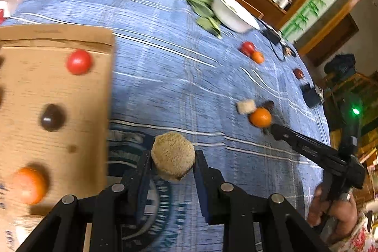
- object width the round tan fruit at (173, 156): 29mm
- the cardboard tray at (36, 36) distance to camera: 155mm
